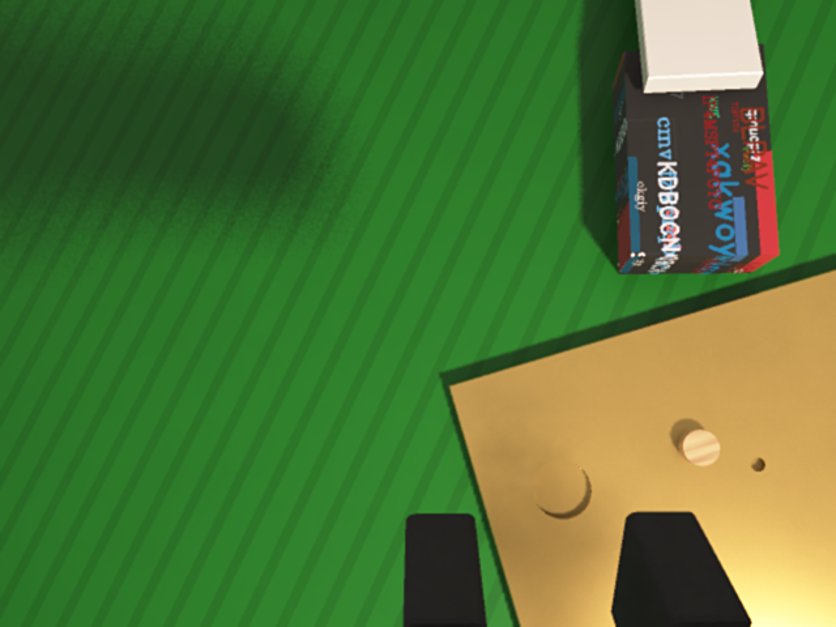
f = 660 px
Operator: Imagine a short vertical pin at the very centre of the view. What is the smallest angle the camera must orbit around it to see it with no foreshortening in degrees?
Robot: Approx. 77 degrees
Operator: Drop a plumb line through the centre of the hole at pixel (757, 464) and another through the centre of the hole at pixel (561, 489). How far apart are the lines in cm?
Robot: Approx. 8cm
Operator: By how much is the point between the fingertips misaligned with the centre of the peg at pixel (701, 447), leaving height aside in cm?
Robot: Approx. 7cm
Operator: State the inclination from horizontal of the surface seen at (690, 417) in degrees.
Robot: Approx. 0 degrees
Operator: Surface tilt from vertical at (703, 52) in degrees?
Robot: Approx. 78 degrees
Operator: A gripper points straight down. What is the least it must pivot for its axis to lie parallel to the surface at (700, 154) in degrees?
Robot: Approx. 90 degrees
